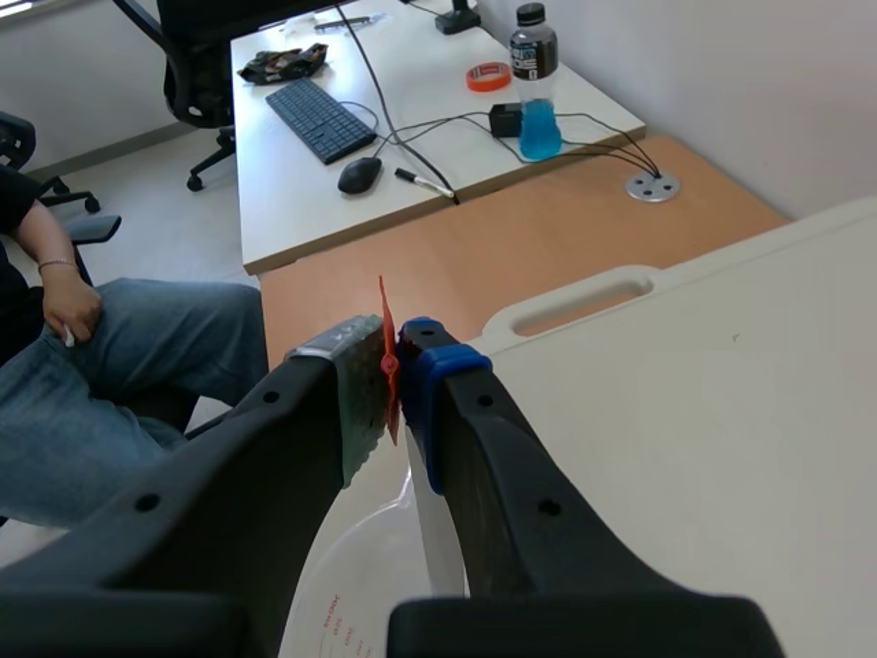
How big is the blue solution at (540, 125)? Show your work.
Real size ≈ 9.1 cm
Edges: (540, 99), (540, 159)
Size in the image = 159 - 99 = 60 px
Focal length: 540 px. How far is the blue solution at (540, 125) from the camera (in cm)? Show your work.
Depth = focal length * real size / size in the image = 540 * 9.1 / 60 = 81.9 cm
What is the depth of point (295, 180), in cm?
97.6
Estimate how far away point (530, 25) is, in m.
0.735
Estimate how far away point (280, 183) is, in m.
0.979
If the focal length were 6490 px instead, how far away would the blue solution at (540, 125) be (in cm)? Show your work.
Depth = focal length * real size / size in the image = 6490 * 9.1 / 60 = 984.3 cm
